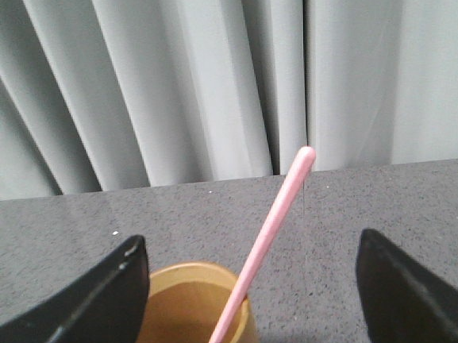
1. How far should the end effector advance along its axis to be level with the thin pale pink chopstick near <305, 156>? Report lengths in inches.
2.8 inches
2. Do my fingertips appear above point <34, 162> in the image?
no
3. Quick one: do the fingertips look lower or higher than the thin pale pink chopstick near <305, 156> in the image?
lower
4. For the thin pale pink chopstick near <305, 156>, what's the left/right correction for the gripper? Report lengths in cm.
right 2.2 centimetres
